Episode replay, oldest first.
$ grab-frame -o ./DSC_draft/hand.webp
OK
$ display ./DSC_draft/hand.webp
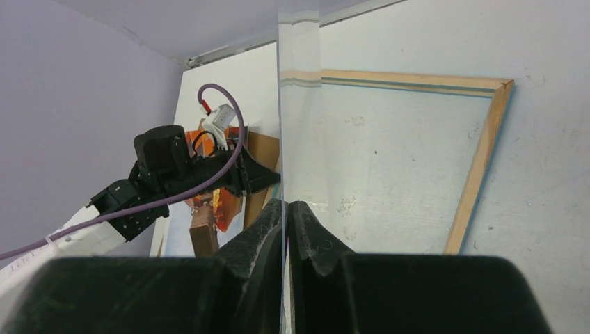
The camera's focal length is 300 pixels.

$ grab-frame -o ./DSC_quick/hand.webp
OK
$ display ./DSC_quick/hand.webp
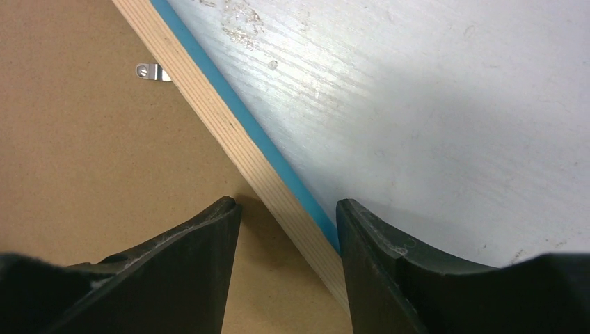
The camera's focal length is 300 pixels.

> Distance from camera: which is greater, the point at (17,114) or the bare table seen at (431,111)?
the point at (17,114)
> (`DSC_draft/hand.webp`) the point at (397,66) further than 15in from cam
yes
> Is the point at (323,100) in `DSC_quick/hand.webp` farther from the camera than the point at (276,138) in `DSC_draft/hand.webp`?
no
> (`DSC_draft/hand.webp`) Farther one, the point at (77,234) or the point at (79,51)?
the point at (79,51)
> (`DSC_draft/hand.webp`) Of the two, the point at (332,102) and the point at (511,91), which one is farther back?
the point at (332,102)
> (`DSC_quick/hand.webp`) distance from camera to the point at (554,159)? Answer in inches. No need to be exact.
about 5in
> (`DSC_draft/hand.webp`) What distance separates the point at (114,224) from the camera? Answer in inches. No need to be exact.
about 16in
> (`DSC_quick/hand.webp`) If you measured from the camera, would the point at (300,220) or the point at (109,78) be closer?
the point at (300,220)
